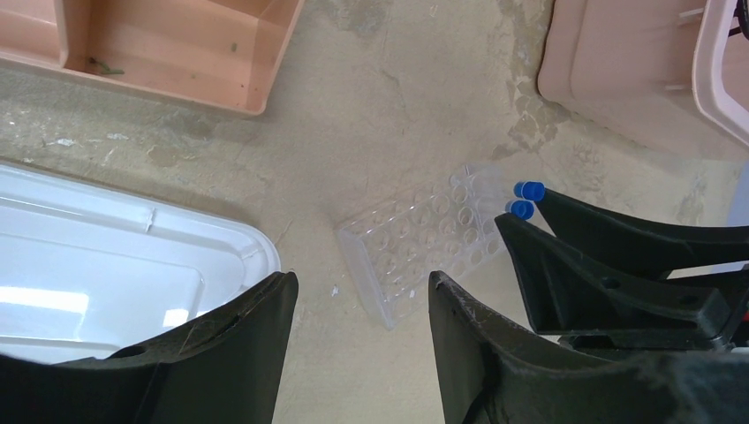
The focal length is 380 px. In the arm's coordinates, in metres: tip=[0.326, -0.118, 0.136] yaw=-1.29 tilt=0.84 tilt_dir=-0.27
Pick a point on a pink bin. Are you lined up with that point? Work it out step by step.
Pink bin: pixel (646, 65)
Where the gripper would land if lowered vertically: (273, 229)
Error right in the image: about 0.225 m
Error up in the image: about 0.113 m
Image right, in the arm's axes = (cos(yaw), sin(yaw)) = (cos(-1.29), sin(-1.29)) = (0.277, -0.961)
Image up, in the arm's axes = (-sin(yaw), cos(yaw)) = (0.961, 0.277)
Move = error right * image right + error up * image up = 0.225 * (0.277, -0.961) + 0.113 * (0.961, 0.277) = (0.171, -0.185) m
Target = tip + move = (0.326, -0.118) + (0.171, -0.185) = (0.497, -0.303) m
Distance to move = sqrt(0.171^2 + (-0.185)^2) = 0.252 m
Lined up (within 0.02 m)? 0.252 >= 0.02, so no
